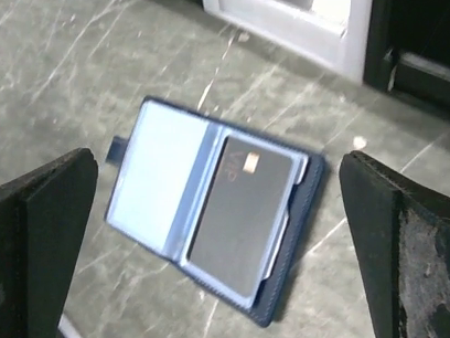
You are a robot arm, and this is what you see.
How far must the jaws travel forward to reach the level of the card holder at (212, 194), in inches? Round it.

About 2 inches

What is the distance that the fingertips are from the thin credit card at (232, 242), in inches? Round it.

About 5 inches

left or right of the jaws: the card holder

Left

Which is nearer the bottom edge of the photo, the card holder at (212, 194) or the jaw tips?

The card holder at (212, 194)

